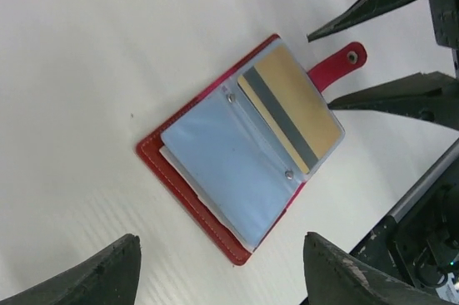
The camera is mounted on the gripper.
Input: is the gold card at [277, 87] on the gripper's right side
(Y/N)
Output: Y
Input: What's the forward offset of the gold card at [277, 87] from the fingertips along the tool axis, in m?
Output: 0.147 m
